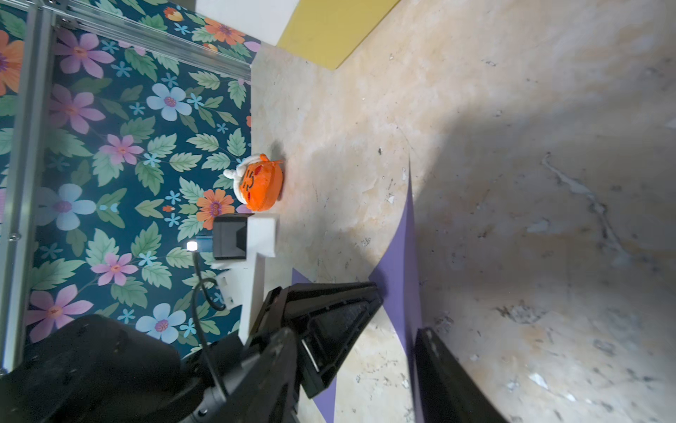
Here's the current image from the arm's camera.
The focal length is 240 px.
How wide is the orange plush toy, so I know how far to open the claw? Edge to edge, the orange plush toy spans 9.8 cm.
